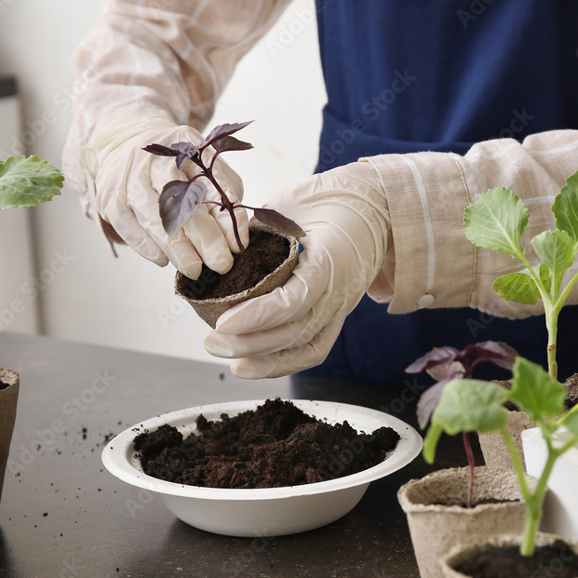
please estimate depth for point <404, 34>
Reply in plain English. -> The camera is separated from point <404, 34> by 852 mm.
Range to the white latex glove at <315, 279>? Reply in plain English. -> From the lens, the white latex glove at <315, 279> is about 630 mm away.
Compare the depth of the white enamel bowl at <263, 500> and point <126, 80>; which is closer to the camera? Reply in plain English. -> Of the two, the white enamel bowl at <263, 500> and point <126, 80>, the one nearest the camera is the white enamel bowl at <263, 500>.
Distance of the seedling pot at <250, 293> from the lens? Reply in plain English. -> The depth at the seedling pot at <250, 293> is 605 mm.
